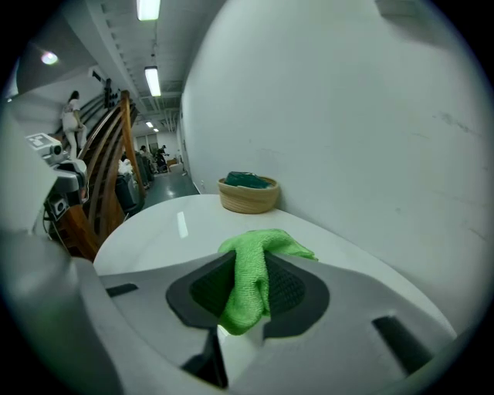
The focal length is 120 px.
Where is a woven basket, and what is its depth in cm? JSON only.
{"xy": [239, 199], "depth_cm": 36.6}
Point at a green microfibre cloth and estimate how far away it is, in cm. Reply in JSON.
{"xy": [249, 273], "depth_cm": 8.2}
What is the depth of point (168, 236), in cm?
27.7
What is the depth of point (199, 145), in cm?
134.6
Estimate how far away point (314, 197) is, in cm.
30.2
